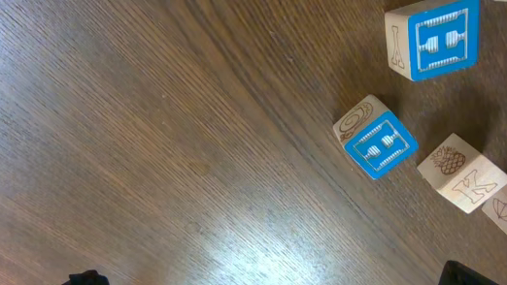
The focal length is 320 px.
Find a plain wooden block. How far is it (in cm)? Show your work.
Position in the image: (462, 174)
Edges: (445, 196), (480, 154)
Size in pixels = sqrt((480 - 445)^2 + (196 - 154)^2) = 55 px
Real size: about 2.9 cm
Distance from the camera = focal length * real size / size in pixels = 320 * 2.9 / 55 = 16.9 cm
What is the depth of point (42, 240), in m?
0.240
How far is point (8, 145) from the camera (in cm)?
20.0
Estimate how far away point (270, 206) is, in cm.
22.3
